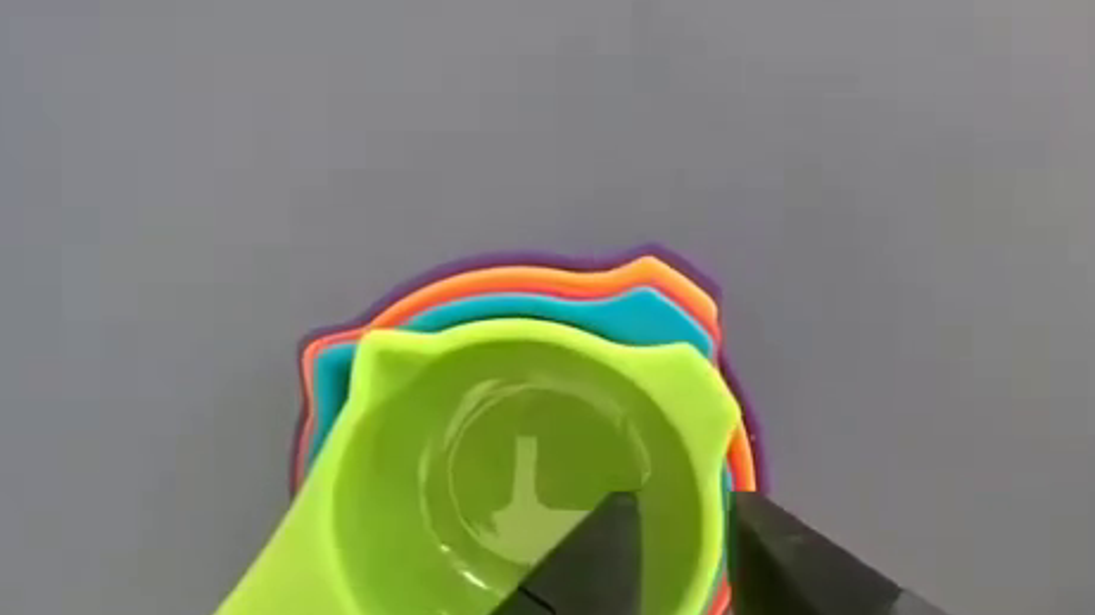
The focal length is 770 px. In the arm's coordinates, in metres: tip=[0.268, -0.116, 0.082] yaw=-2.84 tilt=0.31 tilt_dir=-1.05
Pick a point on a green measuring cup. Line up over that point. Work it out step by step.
Green measuring cup: pixel (514, 506)
Going straight down, the gripper lands at: (699, 529)
Offset right in the picture ~ -0.031 m
Offset up in the picture ~ 0.000 m
Picture right, in the arm's axes = (cos(yaw), sin(yaw)) = (cos(-2.84), sin(-2.84)) = (-0.955, -0.297)
Picture up, in the arm's axes = (-sin(yaw), cos(yaw)) = (0.297, -0.955)
Move = offset right * picture right + offset up * picture up = -0.031 * (-0.955, -0.297) + 0.000 * (0.297, -0.955) = (0.030, 0.009) m
Target = tip + move = (0.268, -0.116) + (0.030, 0.009) = (0.298, -0.107) m
Distance to move = sqrt(0.030**2 + 0.009**2) = 0.031 m
Lined up already (within 0.02 m)? 0.031 >= 0.02, so no
